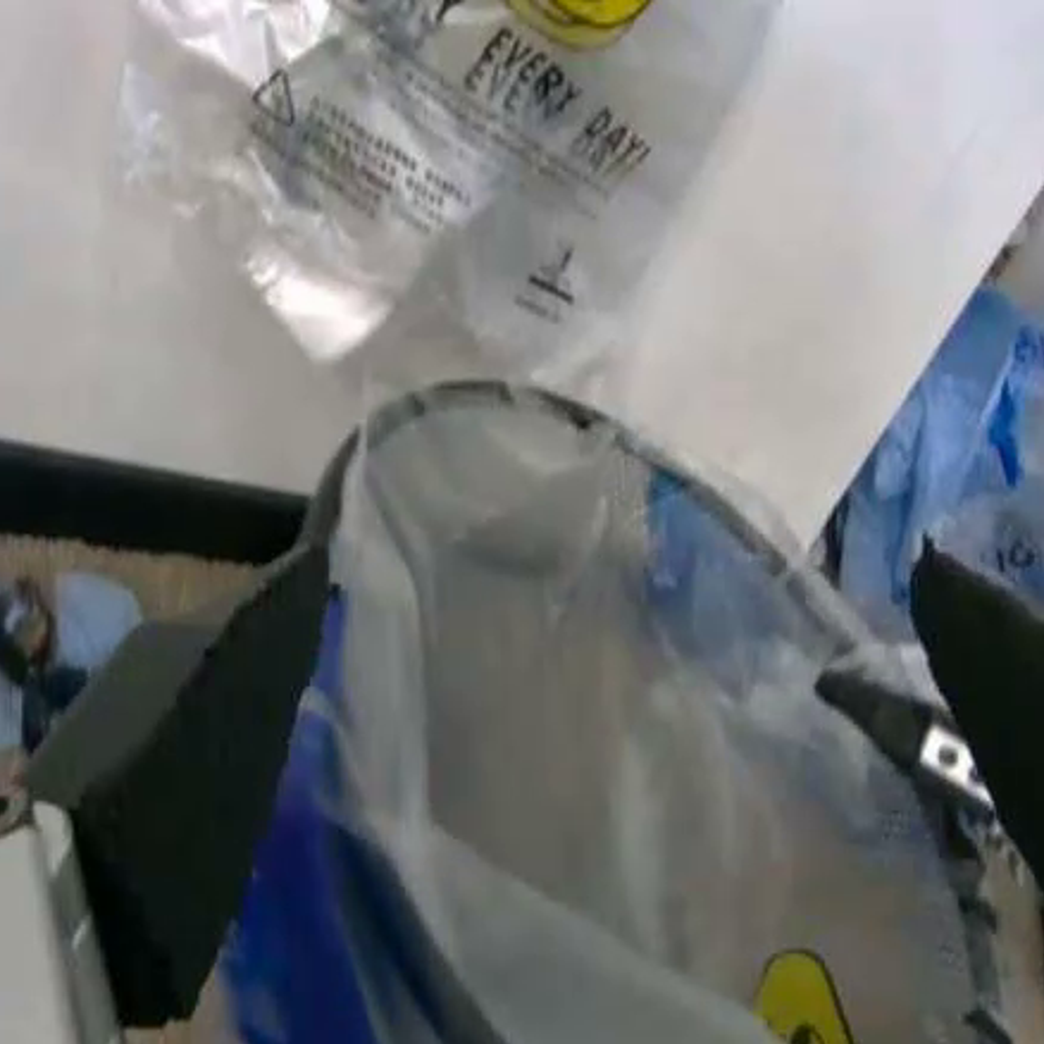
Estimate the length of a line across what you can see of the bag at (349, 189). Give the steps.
Physical size ≈ 29.9 cm
Edges: (160, 189), (685, 189)
Size in the image = 685 − 160 = 525 px
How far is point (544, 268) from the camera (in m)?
0.461
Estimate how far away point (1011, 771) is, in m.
0.102
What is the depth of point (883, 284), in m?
0.653
